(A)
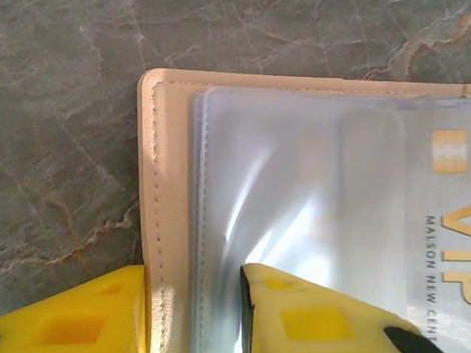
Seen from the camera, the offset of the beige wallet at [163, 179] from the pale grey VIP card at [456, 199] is 0.08 m to the left, 0.01 m up and 0.01 m back.
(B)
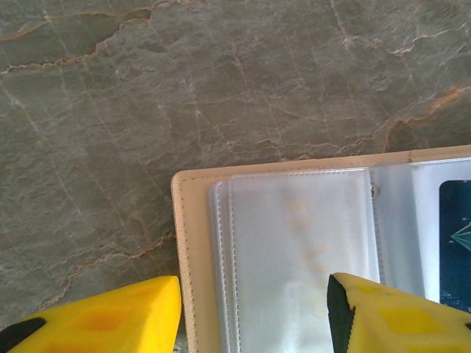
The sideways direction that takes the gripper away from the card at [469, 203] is left.
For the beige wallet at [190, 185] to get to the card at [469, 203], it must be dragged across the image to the right.
